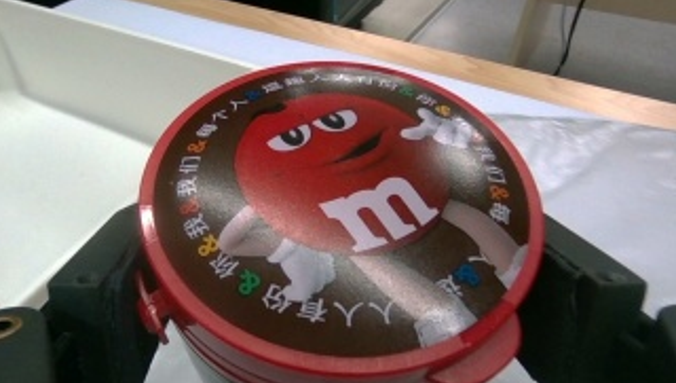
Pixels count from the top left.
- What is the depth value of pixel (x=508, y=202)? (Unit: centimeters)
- 8.3 cm
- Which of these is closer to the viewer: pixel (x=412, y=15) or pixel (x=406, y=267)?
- Pixel (x=406, y=267)
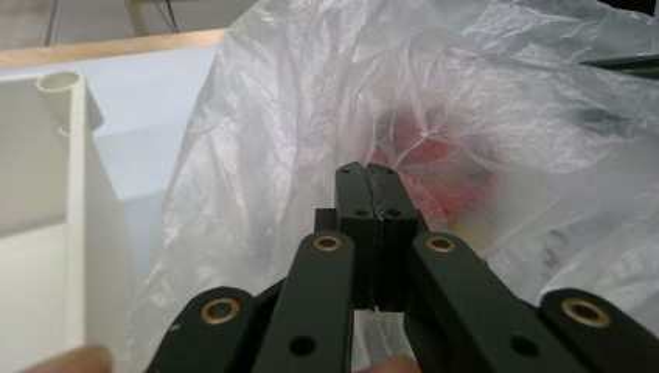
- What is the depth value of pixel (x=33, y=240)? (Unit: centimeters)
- 18.2 cm
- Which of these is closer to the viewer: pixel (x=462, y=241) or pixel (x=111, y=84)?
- Pixel (x=462, y=241)
